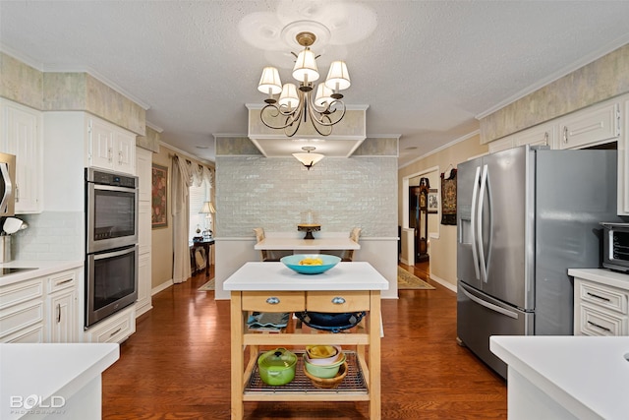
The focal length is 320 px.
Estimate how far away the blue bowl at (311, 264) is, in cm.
197.9
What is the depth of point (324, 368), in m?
1.896
